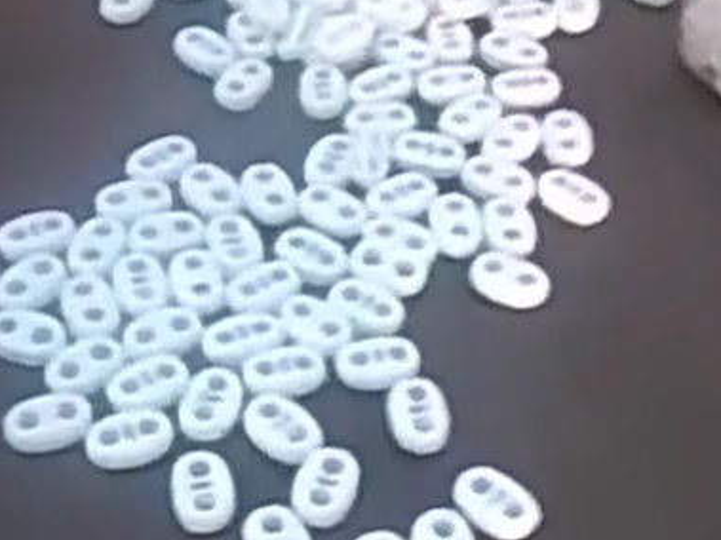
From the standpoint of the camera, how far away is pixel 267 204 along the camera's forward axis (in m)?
0.440

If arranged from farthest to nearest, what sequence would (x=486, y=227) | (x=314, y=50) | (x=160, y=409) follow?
(x=314, y=50)
(x=486, y=227)
(x=160, y=409)

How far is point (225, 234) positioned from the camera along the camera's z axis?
16.94 inches

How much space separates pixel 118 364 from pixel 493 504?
106mm

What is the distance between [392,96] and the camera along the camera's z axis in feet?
1.560

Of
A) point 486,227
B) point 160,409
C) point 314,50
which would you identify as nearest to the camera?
point 160,409

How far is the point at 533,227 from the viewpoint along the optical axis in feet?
1.460

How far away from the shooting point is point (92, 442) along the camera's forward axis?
38.1 cm

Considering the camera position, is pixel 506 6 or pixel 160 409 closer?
pixel 160 409

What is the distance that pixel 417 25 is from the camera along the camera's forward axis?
497 mm

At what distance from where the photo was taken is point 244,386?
0.392 m

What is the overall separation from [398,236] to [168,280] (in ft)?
0.224

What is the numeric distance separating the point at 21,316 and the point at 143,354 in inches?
1.39

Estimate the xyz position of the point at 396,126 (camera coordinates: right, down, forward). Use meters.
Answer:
(0.011, -0.045, 0.466)

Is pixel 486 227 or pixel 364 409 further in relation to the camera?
pixel 486 227

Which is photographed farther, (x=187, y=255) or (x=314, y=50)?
(x=314, y=50)

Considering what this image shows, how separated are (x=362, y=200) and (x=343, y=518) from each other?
0.359ft

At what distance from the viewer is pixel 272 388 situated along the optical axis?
1.296ft

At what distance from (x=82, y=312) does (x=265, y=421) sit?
6.2cm

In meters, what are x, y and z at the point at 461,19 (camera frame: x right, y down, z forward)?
(0.033, -0.083, 0.502)

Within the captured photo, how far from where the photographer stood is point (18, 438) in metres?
0.379

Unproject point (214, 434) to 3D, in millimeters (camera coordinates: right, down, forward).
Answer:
(-38, 43, 386)
